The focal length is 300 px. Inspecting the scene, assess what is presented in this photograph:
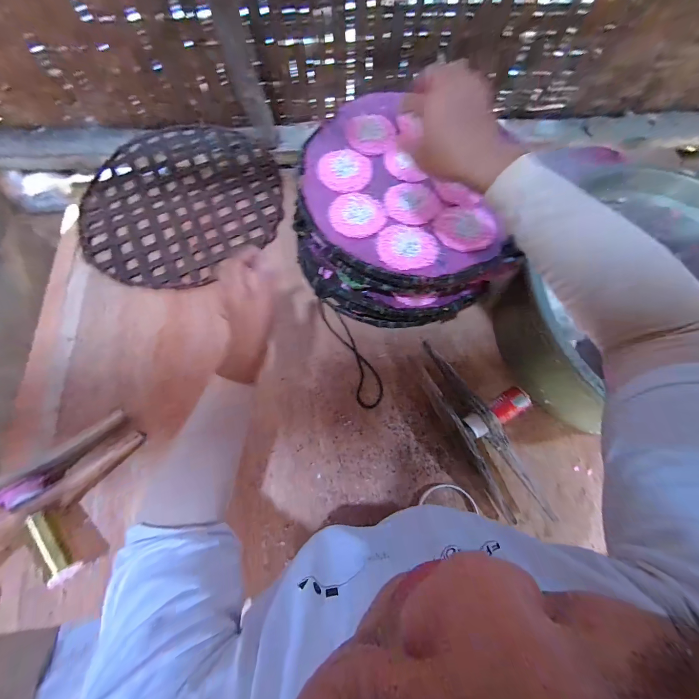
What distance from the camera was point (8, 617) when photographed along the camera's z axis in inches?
14.97

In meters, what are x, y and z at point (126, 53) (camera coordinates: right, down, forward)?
(-0.431, -0.573, 0.583)

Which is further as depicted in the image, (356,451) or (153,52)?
(153,52)

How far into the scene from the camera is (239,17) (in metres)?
0.529

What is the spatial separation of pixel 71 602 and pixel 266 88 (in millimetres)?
951

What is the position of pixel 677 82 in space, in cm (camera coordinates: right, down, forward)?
(71.5, -58.1, 65.6)

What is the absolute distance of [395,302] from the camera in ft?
1.500

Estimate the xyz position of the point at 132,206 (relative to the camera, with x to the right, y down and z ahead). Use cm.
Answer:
(-43.0, -28.4, 59.7)

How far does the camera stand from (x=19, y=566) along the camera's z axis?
0.391 meters

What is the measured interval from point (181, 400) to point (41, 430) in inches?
7.25

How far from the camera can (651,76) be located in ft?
2.228

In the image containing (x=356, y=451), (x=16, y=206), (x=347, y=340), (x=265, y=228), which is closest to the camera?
(x=356, y=451)

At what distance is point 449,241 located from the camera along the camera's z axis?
1.372ft

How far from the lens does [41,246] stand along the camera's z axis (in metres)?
0.784

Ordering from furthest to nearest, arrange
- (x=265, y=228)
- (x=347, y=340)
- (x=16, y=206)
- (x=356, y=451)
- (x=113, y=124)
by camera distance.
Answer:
(x=16, y=206)
(x=113, y=124)
(x=265, y=228)
(x=347, y=340)
(x=356, y=451)

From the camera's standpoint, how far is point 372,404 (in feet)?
1.567

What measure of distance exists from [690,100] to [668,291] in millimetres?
1024

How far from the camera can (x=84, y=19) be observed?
0.526 metres

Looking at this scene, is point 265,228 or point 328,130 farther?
point 265,228

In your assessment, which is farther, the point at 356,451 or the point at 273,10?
the point at 273,10

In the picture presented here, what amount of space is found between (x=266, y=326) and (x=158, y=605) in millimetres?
247

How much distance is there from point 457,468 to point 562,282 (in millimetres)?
303

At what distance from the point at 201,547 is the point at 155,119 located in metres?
0.875
